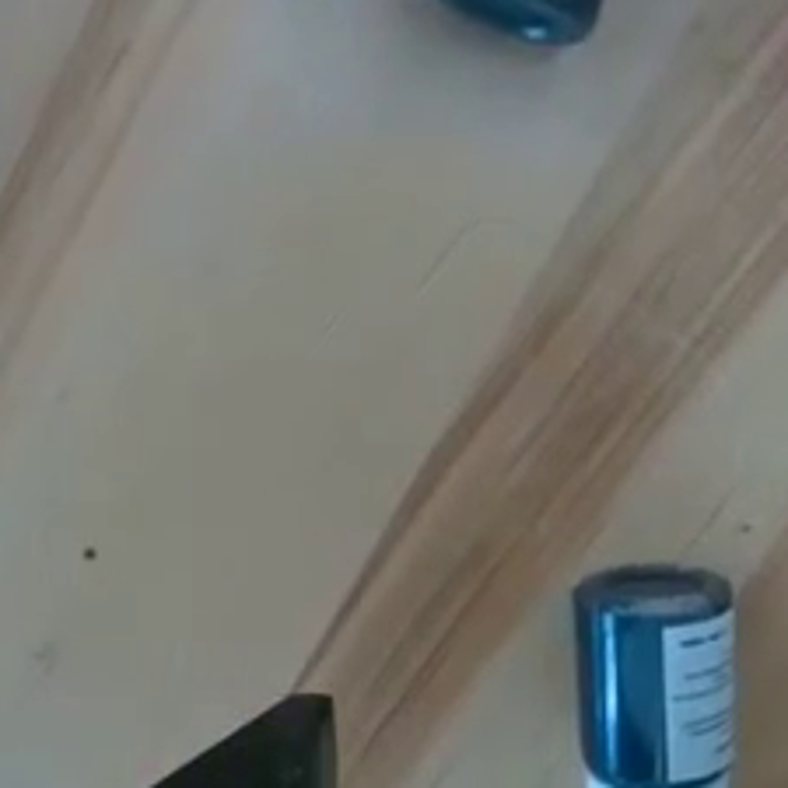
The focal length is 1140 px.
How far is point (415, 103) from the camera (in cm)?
12.8
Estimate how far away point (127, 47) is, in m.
0.12
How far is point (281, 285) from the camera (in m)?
0.13
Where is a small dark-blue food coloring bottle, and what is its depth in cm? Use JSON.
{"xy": [656, 726], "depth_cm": 13.2}
